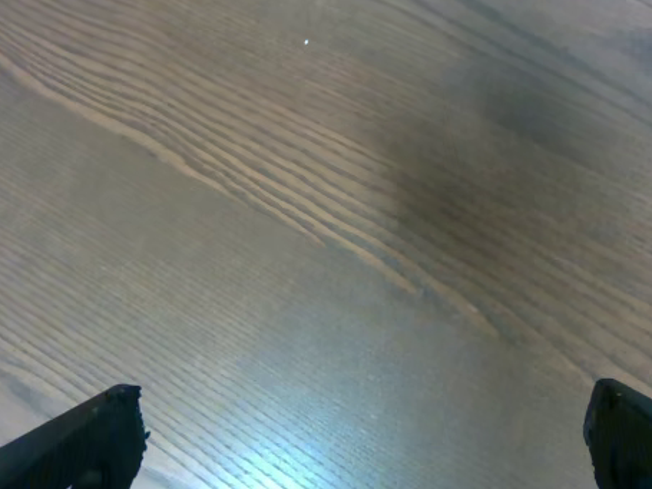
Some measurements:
The estimated depth of the spot at pixel column 618, row 187 from the camera is 32.2 centimetres.
The estimated depth of the spot at pixel column 178, row 179 from the camera is 35.9 centimetres.
The estimated depth of the spot at pixel column 148, row 407 from the camera is 32.5 centimetres.
The estimated depth of the spot at pixel column 360, row 191 from the camera is 34.2 centimetres.
The estimated depth of the spot at pixel column 122, row 88 from the camera is 38.1 centimetres.
